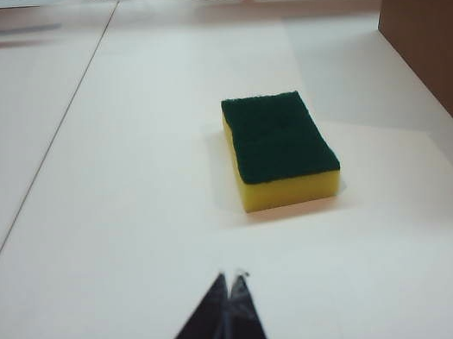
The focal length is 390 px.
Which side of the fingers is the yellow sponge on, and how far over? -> right by 1.6 centimetres
